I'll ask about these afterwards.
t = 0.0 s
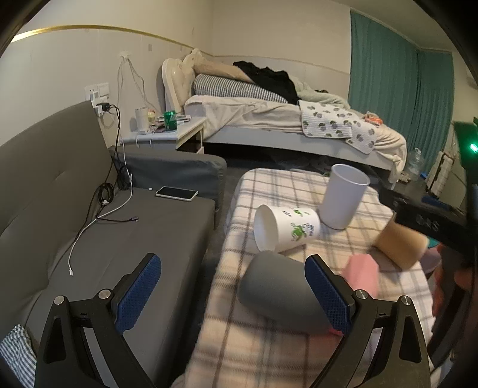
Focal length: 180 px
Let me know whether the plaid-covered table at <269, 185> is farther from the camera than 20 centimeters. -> yes
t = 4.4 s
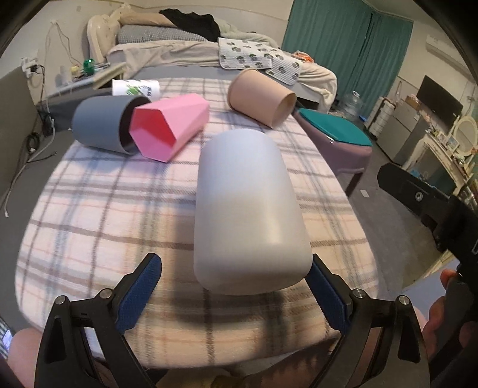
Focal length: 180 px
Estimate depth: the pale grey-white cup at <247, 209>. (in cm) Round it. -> 8 centimeters from the camera.
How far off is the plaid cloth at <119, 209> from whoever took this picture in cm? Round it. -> About 15 centimeters.
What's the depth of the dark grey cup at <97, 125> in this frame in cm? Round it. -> Somewhere near 15 centimeters.
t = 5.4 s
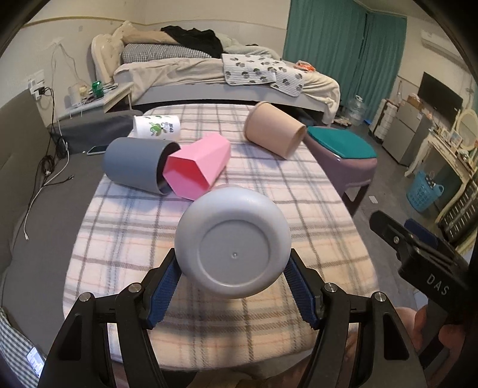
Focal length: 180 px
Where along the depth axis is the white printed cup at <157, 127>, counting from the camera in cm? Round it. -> Roughly 27 centimeters from the viewpoint.
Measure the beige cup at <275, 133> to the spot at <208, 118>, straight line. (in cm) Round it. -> Roughly 21 centimeters in a straight line.
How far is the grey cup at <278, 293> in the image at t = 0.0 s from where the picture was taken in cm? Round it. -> 15 centimeters or so.
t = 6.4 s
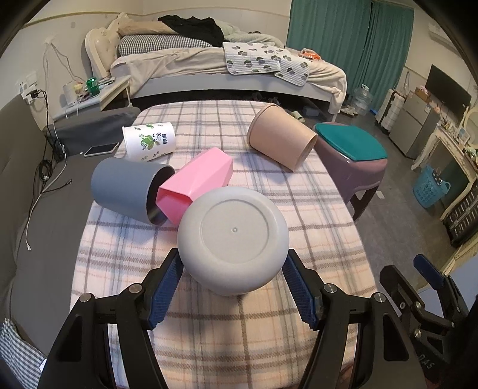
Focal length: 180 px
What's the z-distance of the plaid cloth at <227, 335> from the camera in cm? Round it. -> That's 15 centimeters.
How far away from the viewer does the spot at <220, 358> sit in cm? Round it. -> 13 centimeters or so.
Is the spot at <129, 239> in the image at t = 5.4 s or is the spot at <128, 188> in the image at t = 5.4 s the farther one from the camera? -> Looks like the spot at <128, 188> in the image at t = 5.4 s.
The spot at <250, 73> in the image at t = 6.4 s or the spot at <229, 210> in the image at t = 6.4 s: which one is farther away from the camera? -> The farther one is the spot at <250, 73> in the image at t = 6.4 s.
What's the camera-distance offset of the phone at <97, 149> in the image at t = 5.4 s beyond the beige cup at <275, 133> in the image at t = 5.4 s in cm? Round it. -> Something like 35 centimeters.
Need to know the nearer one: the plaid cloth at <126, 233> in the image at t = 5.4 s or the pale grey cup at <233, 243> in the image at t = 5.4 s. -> It's the pale grey cup.
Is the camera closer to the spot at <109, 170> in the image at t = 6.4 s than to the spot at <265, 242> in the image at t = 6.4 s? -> no
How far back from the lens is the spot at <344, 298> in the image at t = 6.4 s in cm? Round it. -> Close to 6 centimeters.
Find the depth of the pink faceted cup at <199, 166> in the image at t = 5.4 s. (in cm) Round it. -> Its depth is about 20 centimeters.
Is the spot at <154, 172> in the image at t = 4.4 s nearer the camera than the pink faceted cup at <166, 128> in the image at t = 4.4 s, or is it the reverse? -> It looks like the pink faceted cup at <166, 128> in the image at t = 4.4 s is nearer.
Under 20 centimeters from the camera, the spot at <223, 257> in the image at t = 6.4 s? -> yes
